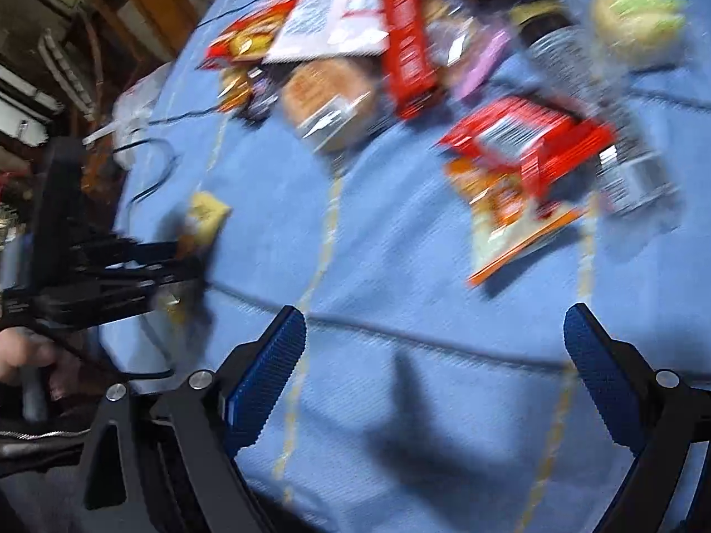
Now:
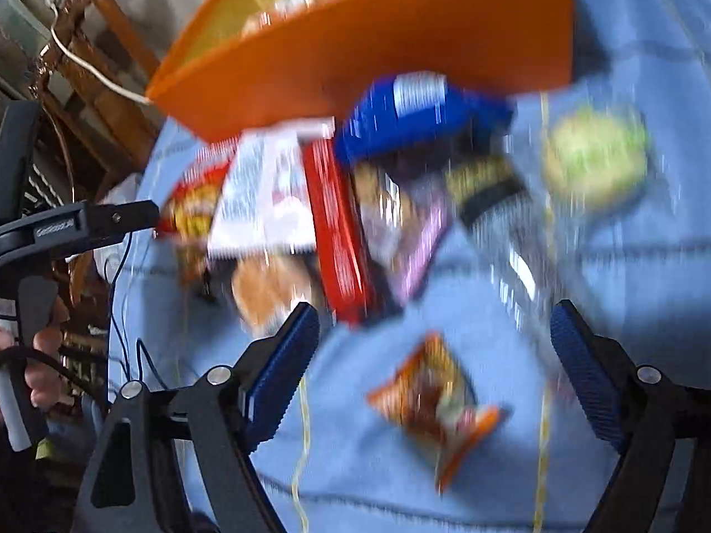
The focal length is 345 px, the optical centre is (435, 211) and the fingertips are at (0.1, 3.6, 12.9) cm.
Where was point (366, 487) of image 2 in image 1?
[385, 302]
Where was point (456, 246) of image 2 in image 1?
[514, 68]
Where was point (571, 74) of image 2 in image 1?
out of view
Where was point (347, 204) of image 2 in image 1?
[420, 17]
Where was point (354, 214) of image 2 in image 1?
[425, 25]
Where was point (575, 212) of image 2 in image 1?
[623, 51]
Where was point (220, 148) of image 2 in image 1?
out of view
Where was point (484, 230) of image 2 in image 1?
[542, 47]
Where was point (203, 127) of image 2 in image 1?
out of view
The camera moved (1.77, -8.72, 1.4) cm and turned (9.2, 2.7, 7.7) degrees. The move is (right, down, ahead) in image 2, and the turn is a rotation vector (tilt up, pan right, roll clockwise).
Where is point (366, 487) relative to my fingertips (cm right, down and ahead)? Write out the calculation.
In image 1: (385, 302)
Lens distortion: too large to triangulate
Estimated depth: about 16.8 cm
Right of the camera: about -4.5 cm
Down from the camera: about 18.0 cm
From the fingertips = (right, down, depth) - fingertips = (-4.5, 18.0, 16.8) - (0.1, 3.6, 12.9) = (-4.6, 14.4, 3.9) cm
Is that point where the fingertips would close? no
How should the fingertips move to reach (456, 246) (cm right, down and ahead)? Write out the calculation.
In image 1: (514, 68)
Lens distortion: too large to triangulate
Estimated depth: about 21.0 cm
Right of the camera = (x - centre x) * depth / focal length = (456 - 435) * 21.0 / 345 = 1.3 cm
Down from the camera = (y - centre y) * depth / focal length = (246 - 211) * 21.0 / 345 = 2.1 cm
From the fingertips = (right, down, depth) - fingertips = (1.3, 2.1, 21.0) - (0.1, 3.6, 12.9) = (1.2, -1.5, 8.1) cm
Is that point where the fingertips would close? no
